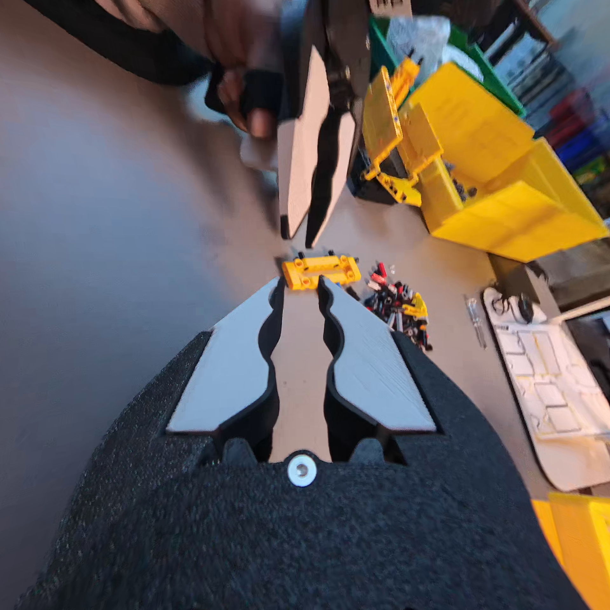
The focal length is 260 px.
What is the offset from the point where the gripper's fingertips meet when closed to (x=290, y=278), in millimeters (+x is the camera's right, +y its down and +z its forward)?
(-11, -5, 42)

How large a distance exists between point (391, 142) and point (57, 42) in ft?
0.887

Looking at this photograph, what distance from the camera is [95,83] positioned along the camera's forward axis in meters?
0.189

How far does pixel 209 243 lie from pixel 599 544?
0.332 metres

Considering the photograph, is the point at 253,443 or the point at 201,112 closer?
the point at 253,443

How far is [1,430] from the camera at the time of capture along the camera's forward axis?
10.4 cm

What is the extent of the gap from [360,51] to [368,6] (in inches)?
1.08

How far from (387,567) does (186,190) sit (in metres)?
0.220

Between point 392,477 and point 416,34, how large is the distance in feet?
1.773

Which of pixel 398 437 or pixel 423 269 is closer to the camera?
pixel 398 437

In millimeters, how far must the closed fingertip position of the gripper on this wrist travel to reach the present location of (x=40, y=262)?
137

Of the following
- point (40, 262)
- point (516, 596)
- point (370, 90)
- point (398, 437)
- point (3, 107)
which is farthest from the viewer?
point (370, 90)

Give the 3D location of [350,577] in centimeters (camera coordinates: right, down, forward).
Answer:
(0.7, 4.2, 3.9)

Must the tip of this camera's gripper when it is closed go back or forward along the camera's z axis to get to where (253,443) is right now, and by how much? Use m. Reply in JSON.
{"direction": "back", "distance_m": 0.079}

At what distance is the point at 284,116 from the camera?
0.143 meters

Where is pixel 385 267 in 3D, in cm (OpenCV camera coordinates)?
(8.3, -3.8, 26.4)

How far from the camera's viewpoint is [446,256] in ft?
1.099

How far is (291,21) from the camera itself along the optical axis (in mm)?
130

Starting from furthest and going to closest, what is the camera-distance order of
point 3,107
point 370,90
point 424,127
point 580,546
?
point 424,127 → point 370,90 → point 580,546 → point 3,107

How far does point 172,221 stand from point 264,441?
153mm

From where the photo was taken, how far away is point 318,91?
0.491ft

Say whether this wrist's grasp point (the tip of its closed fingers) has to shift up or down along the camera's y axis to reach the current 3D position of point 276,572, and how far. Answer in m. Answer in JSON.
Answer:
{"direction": "down", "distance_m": 0.056}

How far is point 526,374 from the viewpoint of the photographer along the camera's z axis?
292 millimetres

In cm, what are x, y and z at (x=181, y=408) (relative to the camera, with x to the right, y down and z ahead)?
(-3.3, 2.7, 6.8)

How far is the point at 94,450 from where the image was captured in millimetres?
113

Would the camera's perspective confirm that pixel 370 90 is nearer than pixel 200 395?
No

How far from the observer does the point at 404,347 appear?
0.088 m
